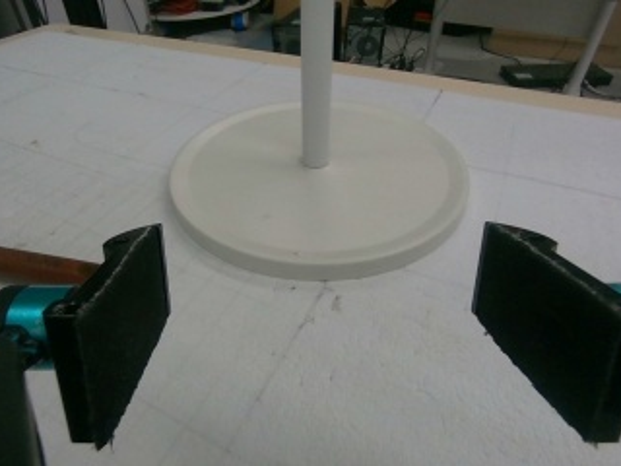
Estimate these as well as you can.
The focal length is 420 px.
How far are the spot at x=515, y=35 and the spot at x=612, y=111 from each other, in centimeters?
They're about 221 cm apart.
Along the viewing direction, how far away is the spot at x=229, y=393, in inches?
About 7 in.
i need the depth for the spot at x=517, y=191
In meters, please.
0.30 m.
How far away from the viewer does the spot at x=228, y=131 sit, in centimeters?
It's 34 cm away.
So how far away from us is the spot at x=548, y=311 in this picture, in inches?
Roughly 3 in.
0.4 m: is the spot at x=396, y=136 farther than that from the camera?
Nope.
